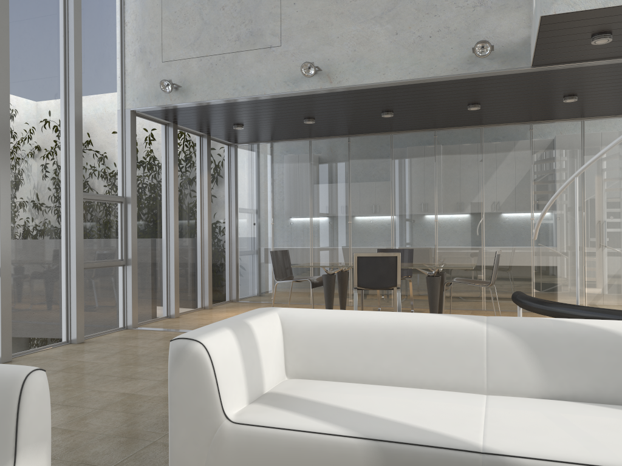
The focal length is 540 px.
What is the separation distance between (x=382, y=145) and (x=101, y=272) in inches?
178

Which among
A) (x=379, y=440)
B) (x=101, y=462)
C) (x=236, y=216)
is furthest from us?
(x=236, y=216)

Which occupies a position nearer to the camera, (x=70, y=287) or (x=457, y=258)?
(x=70, y=287)

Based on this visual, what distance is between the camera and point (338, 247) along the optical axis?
8563 millimetres

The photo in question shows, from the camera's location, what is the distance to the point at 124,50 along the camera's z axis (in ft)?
21.7

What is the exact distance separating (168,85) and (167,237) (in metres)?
2.20

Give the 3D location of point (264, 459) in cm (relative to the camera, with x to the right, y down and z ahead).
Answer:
(-19, 90, 215)

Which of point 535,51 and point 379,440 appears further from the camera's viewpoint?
point 535,51

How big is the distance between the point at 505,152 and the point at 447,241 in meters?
1.52

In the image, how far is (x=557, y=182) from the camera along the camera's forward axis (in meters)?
7.52

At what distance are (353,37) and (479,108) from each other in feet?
6.44

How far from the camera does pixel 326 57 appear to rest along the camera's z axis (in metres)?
5.75

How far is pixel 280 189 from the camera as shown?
8887 millimetres

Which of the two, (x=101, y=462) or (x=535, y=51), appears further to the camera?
(x=535, y=51)

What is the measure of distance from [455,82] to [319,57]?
1456mm

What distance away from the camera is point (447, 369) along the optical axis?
2589 millimetres

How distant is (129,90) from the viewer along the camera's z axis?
659 centimetres

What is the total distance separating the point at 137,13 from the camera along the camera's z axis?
6548 millimetres

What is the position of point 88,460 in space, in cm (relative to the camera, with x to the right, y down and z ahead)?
(-113, 115, 273)

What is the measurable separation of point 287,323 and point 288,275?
4675 millimetres

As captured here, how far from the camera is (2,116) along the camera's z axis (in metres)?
4.89

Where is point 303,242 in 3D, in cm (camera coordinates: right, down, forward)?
(-12, 15, 879)

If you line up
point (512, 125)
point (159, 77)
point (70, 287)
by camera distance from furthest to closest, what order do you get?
1. point (512, 125)
2. point (159, 77)
3. point (70, 287)
